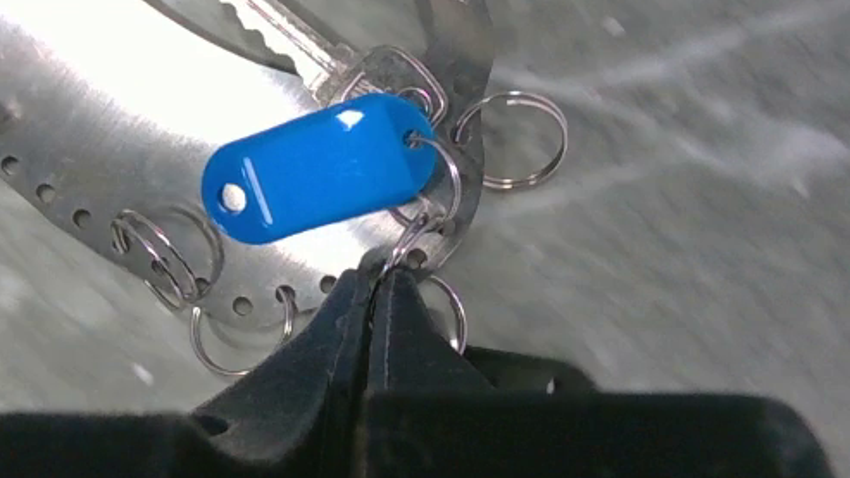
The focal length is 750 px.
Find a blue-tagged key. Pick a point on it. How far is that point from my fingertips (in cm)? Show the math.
Where the fingertips would meet: at (381, 287), depth ≈ 14.9 cm
Blue-tagged key: at (333, 166), depth ≈ 14.2 cm
Forward = object depth − fingertip depth = 14.2 − 14.9 = -0.7 cm
Right of the fingertips ≈ -0.9 cm
Down from the fingertips ≈ -2.4 cm
Distance = √(forward² + right² + down²) = √((-0.7)² + (-0.9)² + (-2.4)²) = 2.7 cm
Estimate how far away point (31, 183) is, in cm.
15.8
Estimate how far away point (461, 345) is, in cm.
16.1
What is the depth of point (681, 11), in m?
0.154
